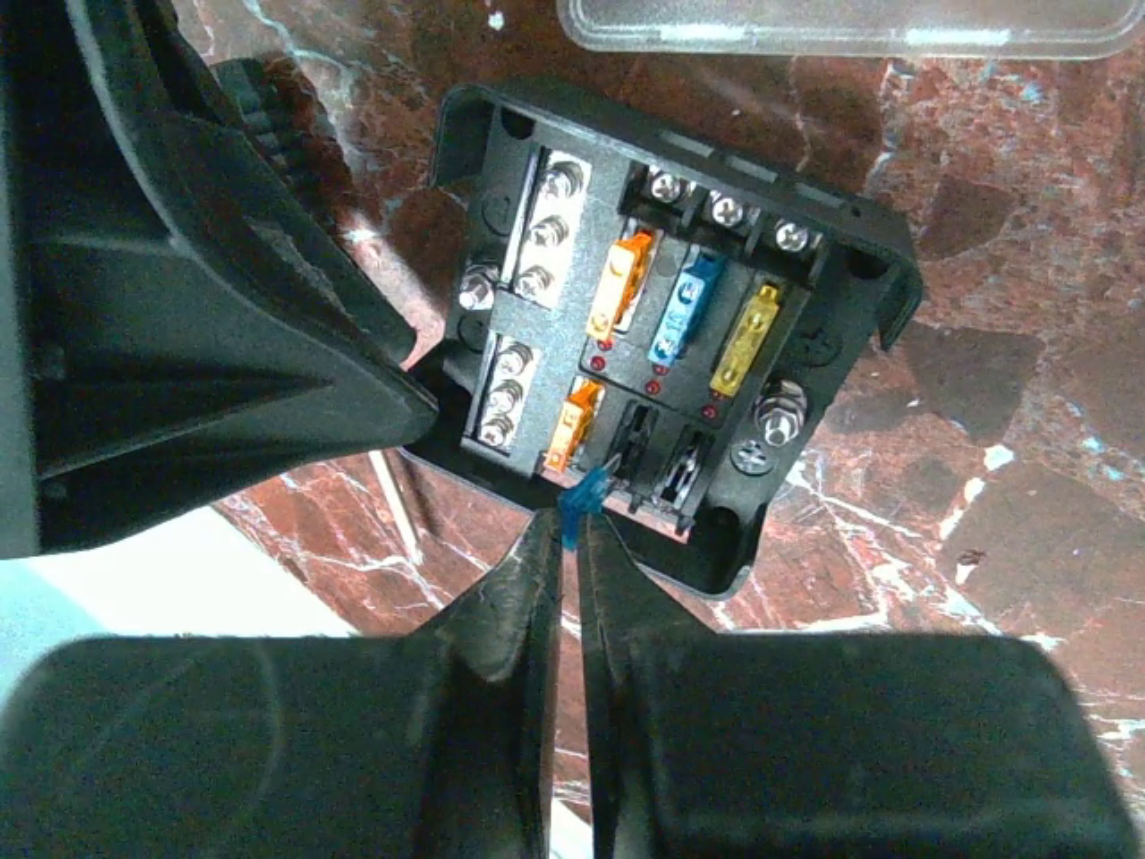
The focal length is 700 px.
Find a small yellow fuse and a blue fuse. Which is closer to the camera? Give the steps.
Small yellow fuse: pixel (578, 410), depth ~ 14.4 cm
Blue fuse: pixel (693, 287), depth ~ 12.2 cm
Compare the depths: 12.2 < 14.4
Closer to the camera: blue fuse
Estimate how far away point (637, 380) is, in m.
0.144
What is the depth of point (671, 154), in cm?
11.6
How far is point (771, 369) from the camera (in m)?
0.145
